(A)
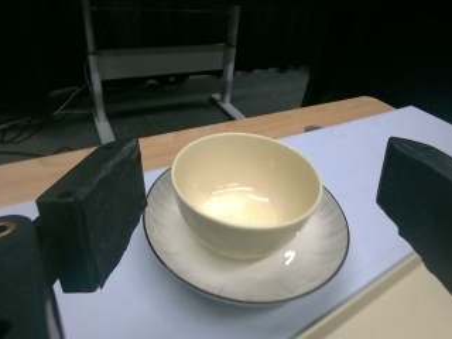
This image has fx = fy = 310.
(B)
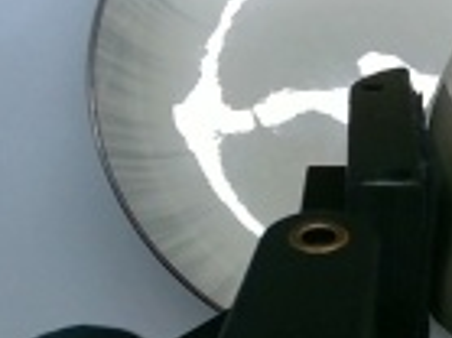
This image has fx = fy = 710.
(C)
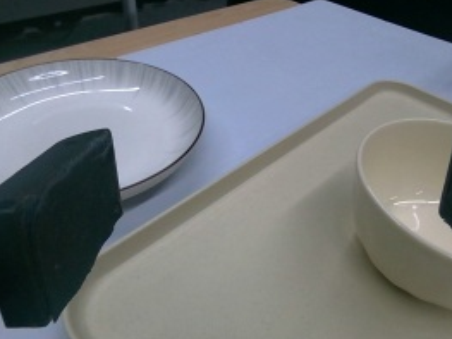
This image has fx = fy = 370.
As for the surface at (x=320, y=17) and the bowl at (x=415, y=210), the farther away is the surface at (x=320, y=17).
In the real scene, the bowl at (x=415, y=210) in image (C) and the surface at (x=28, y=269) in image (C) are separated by 26 centimetres, point to point.
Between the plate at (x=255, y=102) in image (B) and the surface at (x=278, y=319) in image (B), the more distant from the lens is the plate at (x=255, y=102) in image (B).
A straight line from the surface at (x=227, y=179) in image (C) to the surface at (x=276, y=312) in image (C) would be 10 centimetres long.
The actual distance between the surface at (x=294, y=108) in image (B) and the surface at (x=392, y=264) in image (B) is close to 16 centimetres.
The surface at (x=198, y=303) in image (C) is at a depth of 20 centimetres.
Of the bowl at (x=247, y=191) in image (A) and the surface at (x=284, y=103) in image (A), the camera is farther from the surface at (x=284, y=103) in image (A).
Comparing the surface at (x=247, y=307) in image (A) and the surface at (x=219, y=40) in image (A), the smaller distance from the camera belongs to the surface at (x=247, y=307) in image (A).
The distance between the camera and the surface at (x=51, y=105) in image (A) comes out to 161 centimetres.
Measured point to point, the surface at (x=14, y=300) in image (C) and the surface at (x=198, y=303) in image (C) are 15 centimetres apart.
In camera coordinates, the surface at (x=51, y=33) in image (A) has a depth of 149 centimetres.
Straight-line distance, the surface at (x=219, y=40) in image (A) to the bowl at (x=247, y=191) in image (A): 184 centimetres.
